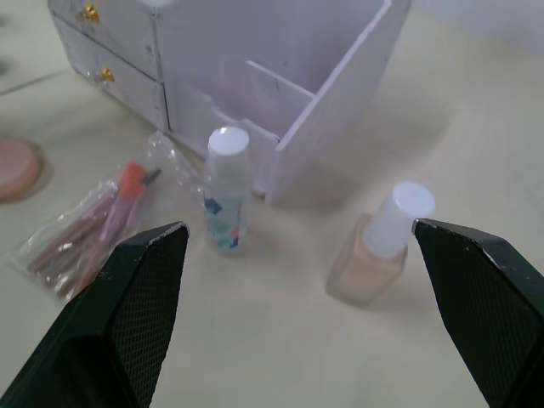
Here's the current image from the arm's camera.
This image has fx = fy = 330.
Input: Depth ordering question: the point at (162, 303) in front of the point at (123, 107) relative to the camera? (yes/no)
Output: yes
Input: Can you see whether the point at (333, 75) or the point at (511, 272) is farther from the camera?
Output: the point at (333, 75)
Input: Find the depth of the point at (372, 236). Give it in cm.
Output: approx. 19.2 centimetres
Input: Camera distance of the point at (472, 348), in cm?
Output: approx. 7.4 centimetres
Input: distance from camera to the point at (267, 91), in cm?
Output: approx. 28.7 centimetres
Input: Work out how far the point at (123, 107) is from the point at (267, 91). Give it in cm.
Output: approx. 15.5 centimetres
Input: How far is the point at (162, 303) to the point at (472, 348), in cm?
Output: approx. 7.1 centimetres
